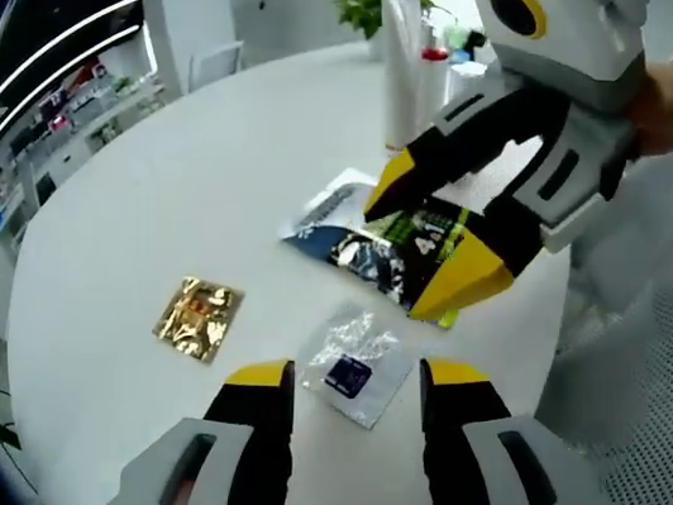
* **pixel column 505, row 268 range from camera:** 8.6 cm
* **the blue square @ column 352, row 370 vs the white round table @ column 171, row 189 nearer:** the blue square
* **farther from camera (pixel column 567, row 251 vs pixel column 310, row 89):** pixel column 310, row 89
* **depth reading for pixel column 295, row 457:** 12.1 cm
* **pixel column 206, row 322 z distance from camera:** 18.4 cm
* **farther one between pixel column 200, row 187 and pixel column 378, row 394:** pixel column 200, row 187
